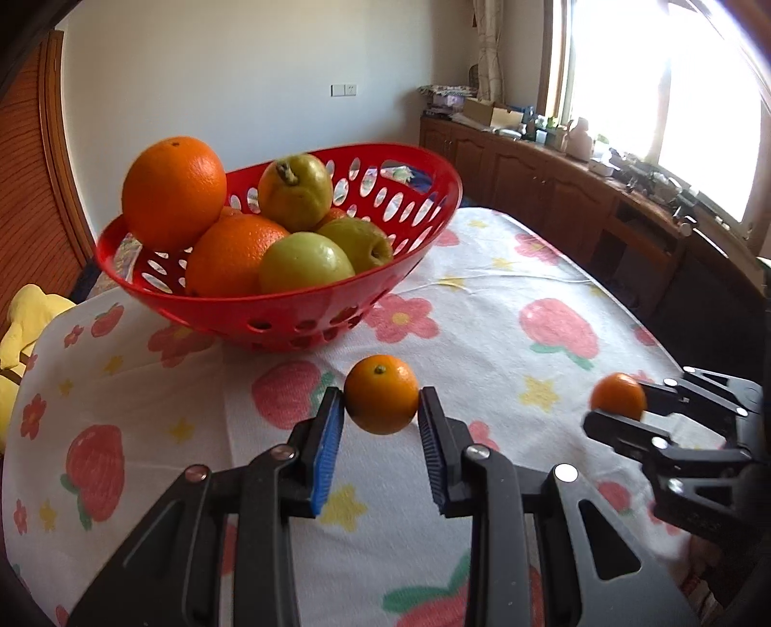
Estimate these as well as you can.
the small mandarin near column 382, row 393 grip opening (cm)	2.9
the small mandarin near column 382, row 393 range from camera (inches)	4.3
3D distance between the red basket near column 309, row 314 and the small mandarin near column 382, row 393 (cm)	4.4
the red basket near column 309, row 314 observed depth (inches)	4.7
